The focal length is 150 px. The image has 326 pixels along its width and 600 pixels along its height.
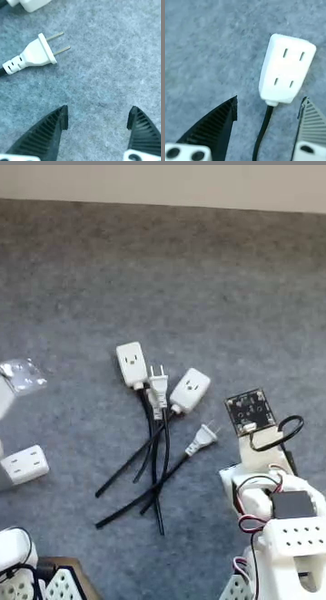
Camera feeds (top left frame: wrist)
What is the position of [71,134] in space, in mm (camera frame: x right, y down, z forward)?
(-7, 44, 124)

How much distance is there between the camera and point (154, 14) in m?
0.135

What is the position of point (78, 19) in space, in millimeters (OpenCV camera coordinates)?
(-2, -51, 127)

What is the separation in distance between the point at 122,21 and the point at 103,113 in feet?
0.264

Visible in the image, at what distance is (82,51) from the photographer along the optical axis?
4.98 inches

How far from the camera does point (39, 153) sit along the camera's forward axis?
0.079 meters

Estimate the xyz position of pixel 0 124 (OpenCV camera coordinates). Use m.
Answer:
(-0.062, 0.034, 0.119)

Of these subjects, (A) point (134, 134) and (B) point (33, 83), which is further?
(B) point (33, 83)

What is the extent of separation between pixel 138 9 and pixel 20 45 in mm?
106

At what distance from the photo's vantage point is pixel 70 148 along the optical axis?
12.4cm

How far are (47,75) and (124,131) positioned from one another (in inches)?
3.14

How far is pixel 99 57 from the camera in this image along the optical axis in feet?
0.419

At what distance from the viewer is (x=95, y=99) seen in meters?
0.126

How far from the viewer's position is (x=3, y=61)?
120 mm

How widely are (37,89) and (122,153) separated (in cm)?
8.9

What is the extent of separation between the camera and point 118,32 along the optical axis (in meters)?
0.130

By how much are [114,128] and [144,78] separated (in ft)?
0.163

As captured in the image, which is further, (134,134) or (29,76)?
(29,76)

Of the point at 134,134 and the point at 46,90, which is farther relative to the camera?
the point at 46,90

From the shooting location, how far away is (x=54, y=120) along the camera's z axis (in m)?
0.102
